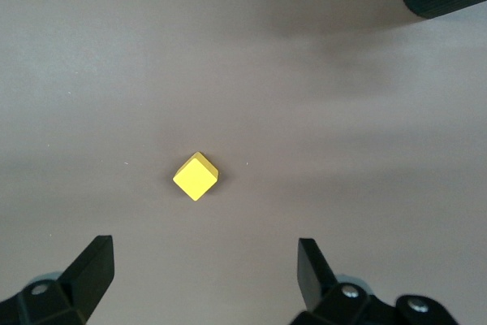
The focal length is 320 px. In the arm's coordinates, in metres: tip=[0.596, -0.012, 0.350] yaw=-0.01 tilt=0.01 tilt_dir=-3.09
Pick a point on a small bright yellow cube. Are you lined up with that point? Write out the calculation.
Small bright yellow cube: at (197, 175)
Going straight down, the gripper lands at: (223, 142)
Error right in the image ≈ -0.038 m
Error up in the image ≈ -0.039 m
Image right, in the arm's axes = (cos(yaw), sin(yaw)) = (cos(-0.01), sin(-0.01)) = (1.000, -0.010)
Image up, in the arm's axes = (-sin(yaw), cos(yaw)) = (0.010, 1.000)
Move = error right · image right + error up · image up = -0.038 · (1.000, -0.010) + (-0.039) · (0.010, 1.000) = (-0.038, -0.039) m
Goal = tip + move = (0.596, -0.012) + (-0.038, -0.039) = (0.558, -0.051) m
Distance to move = √((-0.038)² + (-0.039)²) = 0.054 m
Lined up (within 0.02 m)? 0.054 ≥ 0.02, so no
